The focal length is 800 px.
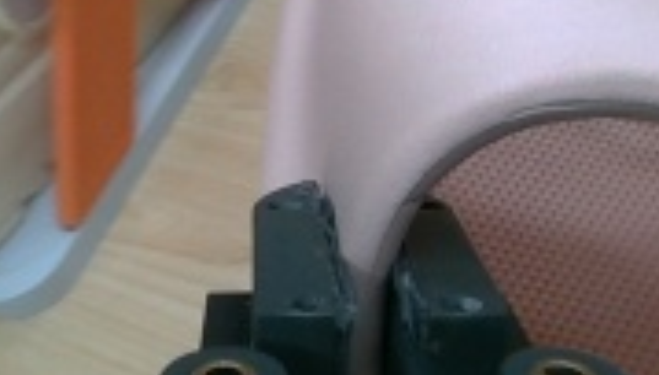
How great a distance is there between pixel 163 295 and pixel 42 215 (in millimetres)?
48

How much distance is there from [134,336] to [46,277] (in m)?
0.032

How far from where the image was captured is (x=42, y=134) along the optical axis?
0.243 m

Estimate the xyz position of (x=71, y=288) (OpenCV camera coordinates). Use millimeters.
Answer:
(-81, 32, 245)

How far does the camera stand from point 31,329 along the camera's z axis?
0.239 meters

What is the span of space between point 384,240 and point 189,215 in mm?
175

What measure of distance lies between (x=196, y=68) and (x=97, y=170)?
5.9 centimetres

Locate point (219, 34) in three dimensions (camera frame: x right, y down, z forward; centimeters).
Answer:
(-4.0, -5.5, 28.9)

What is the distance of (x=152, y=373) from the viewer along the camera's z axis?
22.5 cm

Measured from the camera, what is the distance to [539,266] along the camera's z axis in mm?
140

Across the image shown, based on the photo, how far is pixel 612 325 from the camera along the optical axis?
0.132 meters

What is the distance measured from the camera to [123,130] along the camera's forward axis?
9.81 inches

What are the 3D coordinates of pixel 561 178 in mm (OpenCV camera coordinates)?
(42, -2, 149)

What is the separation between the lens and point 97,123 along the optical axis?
0.775 feet

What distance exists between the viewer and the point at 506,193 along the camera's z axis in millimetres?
151

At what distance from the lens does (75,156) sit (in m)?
0.231
